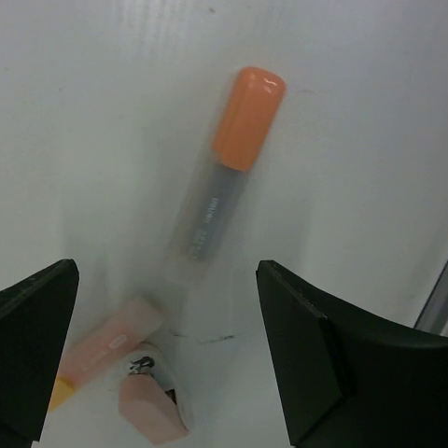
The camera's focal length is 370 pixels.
Input: How far would the fingers have to move in a straight line to touch the shorter pink marker at pixel (108, 345)? Answer in a sentence.
Output: The shorter pink marker at pixel (108, 345) lies roughly 93 millimetres from the fingertips.
Input: How far would the fingers have to move in a straight line to touch the orange-capped marker at pixel (206, 219)? Answer in a sentence.
Output: The orange-capped marker at pixel (206, 219) lies roughly 46 millimetres from the fingertips.
